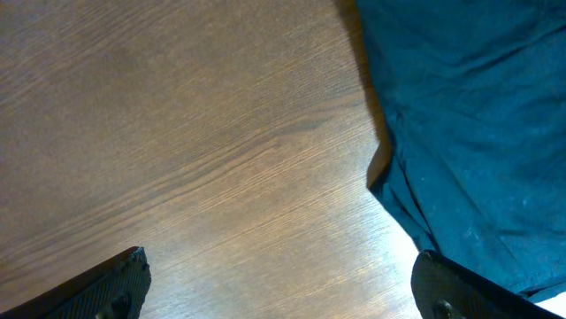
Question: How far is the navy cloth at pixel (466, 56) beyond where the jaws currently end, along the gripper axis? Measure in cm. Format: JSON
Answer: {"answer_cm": 20.9}

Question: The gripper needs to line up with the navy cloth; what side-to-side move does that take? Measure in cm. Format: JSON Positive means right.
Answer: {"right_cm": 17.1}

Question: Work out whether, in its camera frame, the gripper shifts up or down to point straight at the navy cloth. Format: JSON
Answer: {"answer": "up"}

